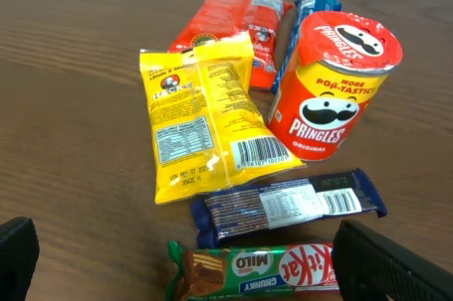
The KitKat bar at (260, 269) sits 0.12 meters from the gripper's fingertips.
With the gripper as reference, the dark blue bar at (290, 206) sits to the right.
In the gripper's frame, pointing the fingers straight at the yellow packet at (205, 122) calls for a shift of 0.02 meters right and 0.04 meters down.
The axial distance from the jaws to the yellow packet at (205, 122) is 0.15 meters.
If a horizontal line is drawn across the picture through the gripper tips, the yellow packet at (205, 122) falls above it.
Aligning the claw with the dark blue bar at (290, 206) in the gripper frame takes 0.07 meters right and 0.08 meters down.
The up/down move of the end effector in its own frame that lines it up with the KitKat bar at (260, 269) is 0.09 meters down.
